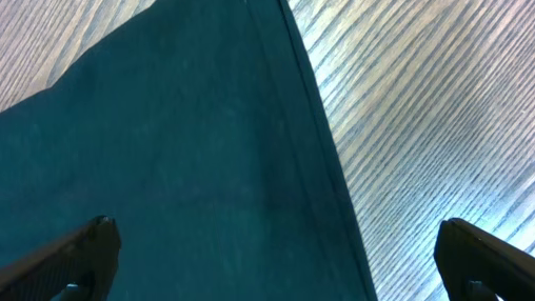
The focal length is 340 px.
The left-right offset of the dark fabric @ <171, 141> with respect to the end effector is 6.9 cm left.
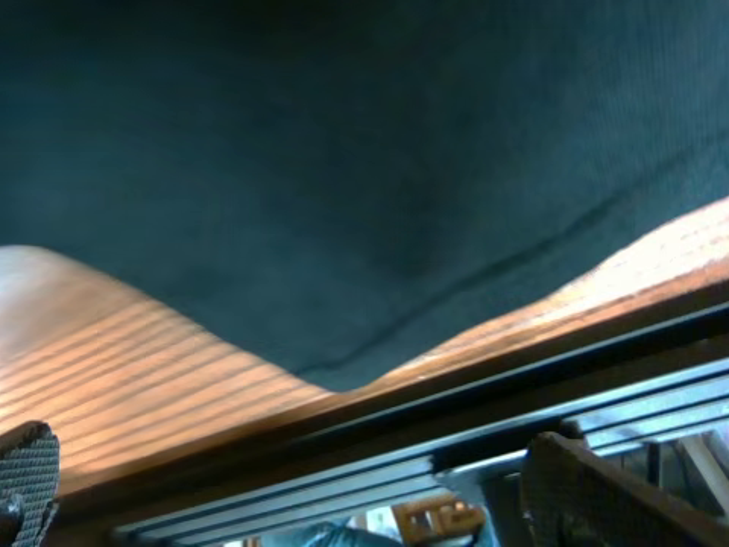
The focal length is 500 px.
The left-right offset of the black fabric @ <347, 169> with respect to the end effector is 1.0 cm right.
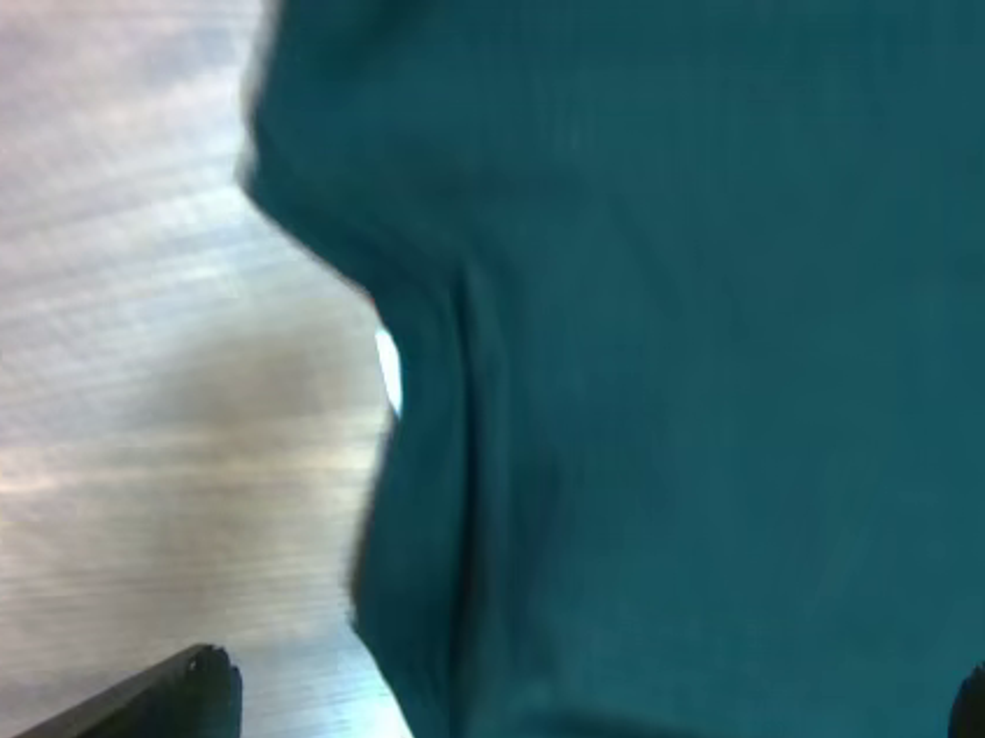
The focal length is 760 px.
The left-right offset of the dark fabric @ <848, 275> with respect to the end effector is 9.6 cm right.
